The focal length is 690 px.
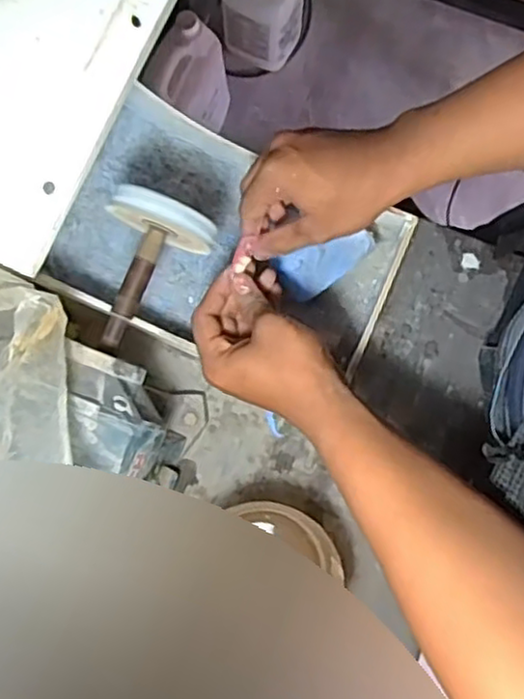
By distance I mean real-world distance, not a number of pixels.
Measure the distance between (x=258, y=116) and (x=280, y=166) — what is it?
3.323ft

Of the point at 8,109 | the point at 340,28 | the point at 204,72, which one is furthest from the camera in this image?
the point at 340,28

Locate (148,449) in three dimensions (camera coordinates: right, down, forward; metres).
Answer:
(-0.082, 0.070, 0.512)

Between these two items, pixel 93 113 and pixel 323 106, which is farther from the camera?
pixel 323 106

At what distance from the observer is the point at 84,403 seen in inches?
18.70

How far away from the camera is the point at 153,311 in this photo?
2.135 feet

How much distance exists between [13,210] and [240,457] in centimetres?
36.8

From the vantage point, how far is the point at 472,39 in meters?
1.38

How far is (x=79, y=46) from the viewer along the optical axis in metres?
0.34

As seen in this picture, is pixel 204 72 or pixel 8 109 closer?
pixel 8 109

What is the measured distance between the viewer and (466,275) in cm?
65.7

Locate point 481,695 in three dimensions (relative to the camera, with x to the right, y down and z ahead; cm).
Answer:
(10.6, 16.5, 35.4)

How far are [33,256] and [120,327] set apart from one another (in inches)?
7.49

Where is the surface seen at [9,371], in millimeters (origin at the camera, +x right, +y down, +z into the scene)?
(-175, 13, 486)

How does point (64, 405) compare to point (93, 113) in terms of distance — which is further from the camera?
point (64, 405)

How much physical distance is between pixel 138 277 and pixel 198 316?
5.8 cm

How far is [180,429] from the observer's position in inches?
24.96

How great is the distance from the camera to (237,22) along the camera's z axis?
4.211 ft

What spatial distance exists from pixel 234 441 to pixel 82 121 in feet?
1.22

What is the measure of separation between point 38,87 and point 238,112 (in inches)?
44.92

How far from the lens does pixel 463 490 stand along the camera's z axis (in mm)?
424

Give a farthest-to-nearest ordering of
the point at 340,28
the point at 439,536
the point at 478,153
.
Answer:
the point at 340,28 > the point at 478,153 > the point at 439,536

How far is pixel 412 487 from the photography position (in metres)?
0.42
